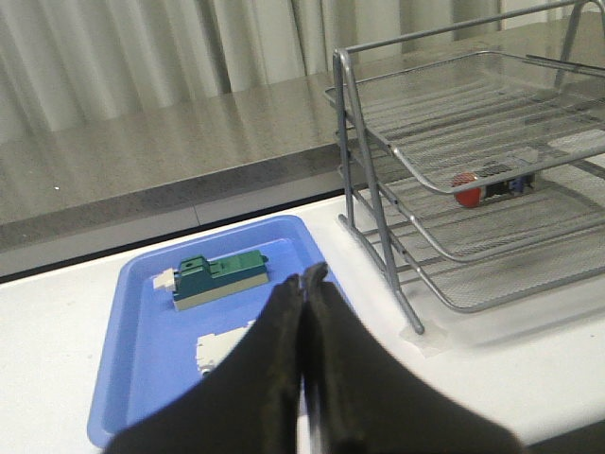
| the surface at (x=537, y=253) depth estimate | 21.0 in |
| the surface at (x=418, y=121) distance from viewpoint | 22.7 in |
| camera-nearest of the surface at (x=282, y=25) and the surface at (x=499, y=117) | the surface at (x=499, y=117) |
